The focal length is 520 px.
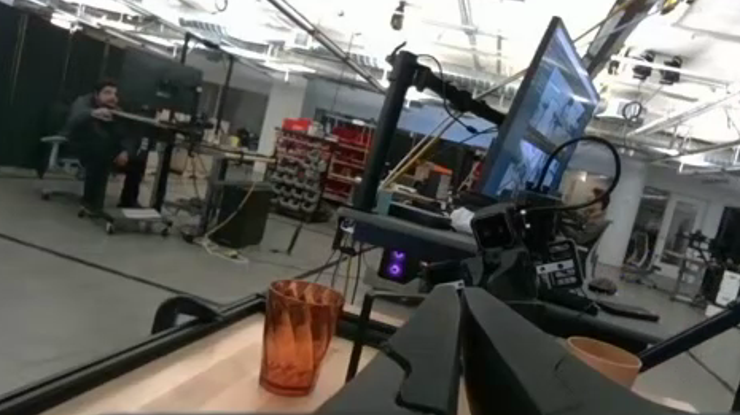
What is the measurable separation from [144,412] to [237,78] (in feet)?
19.176

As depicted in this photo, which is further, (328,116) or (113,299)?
(328,116)

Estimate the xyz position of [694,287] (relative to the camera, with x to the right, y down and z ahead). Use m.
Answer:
(3.180, 0.779, 4.759)

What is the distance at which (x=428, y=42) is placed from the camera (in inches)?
217.84

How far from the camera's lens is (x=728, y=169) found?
4.867 meters

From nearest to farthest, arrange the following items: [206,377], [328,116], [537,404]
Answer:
[537,404]
[206,377]
[328,116]

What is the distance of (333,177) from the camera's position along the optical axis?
213.86 inches

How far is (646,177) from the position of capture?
5.227 meters

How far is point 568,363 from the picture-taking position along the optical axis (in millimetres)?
67

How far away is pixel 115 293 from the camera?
125.32 inches

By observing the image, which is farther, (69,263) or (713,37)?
(713,37)

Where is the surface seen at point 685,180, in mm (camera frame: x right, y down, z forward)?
(3305, -287, 5132)

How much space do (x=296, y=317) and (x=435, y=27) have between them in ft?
17.497

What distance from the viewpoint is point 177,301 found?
785 millimetres

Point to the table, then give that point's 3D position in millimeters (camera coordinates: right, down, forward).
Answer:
[142, 120], at (-1944, -750, 4604)

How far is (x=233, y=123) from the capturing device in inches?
231.83

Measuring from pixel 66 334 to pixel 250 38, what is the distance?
4129 millimetres

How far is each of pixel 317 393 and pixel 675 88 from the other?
18.137ft
